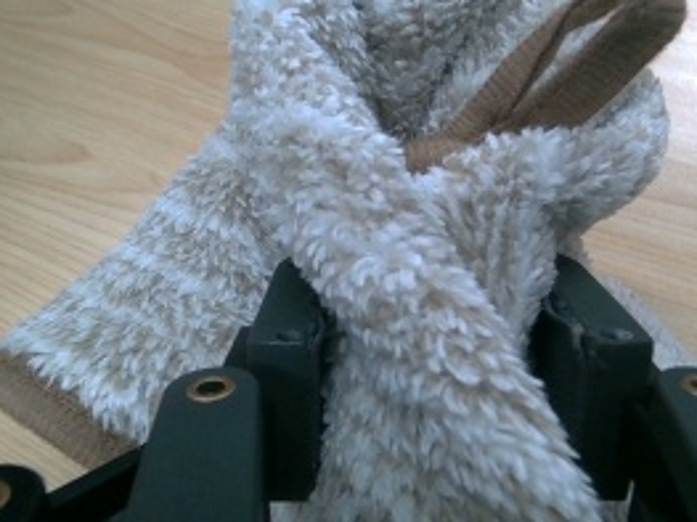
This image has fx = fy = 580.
From the camera, how far is pixel (30, 306)?
=> 0.185 m
Distance of pixel (250, 359) from the lens?
=> 0.073 m
Measure pixel (125, 208) to pixel (67, 518), straight line.
=> 0.150 m
What's the range from the camera to pixel (292, 284)?
=> 0.088 m
Which is nearest the camera out of pixel (125, 208) and pixel (560, 454)?
=> Pixel (560, 454)
Work out how far pixel (67, 518) is from the camera's viewpoint.
=> 0.063 m
